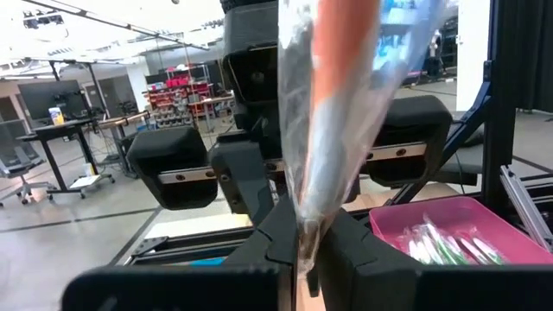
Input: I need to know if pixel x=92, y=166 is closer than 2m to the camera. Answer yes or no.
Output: no
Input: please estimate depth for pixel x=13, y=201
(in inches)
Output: I'd say 153.9in.
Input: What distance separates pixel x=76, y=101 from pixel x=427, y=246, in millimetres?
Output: approx 4404mm
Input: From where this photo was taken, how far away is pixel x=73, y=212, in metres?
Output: Around 3.198m.
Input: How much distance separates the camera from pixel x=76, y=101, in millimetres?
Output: It's about 3643mm away.
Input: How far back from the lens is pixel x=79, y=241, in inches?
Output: 101.1in from the camera.
